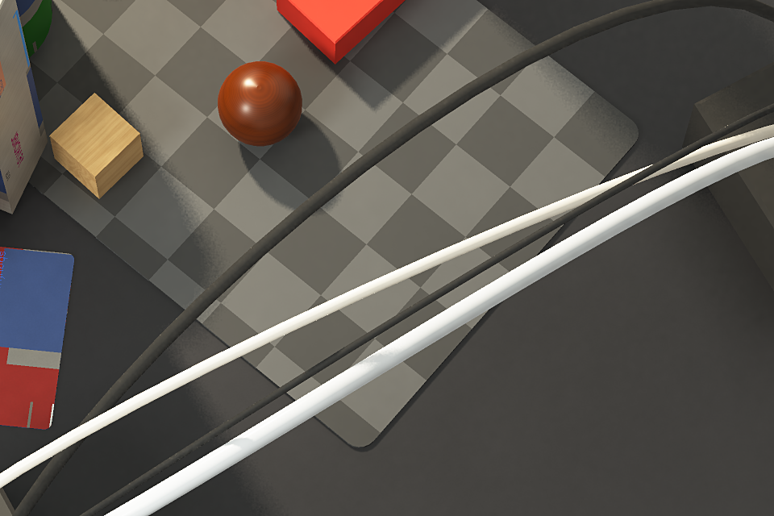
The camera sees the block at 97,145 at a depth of 1.5 metres.
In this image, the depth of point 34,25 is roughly 1.5 metres.
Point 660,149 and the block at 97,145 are 0.3 metres apart.
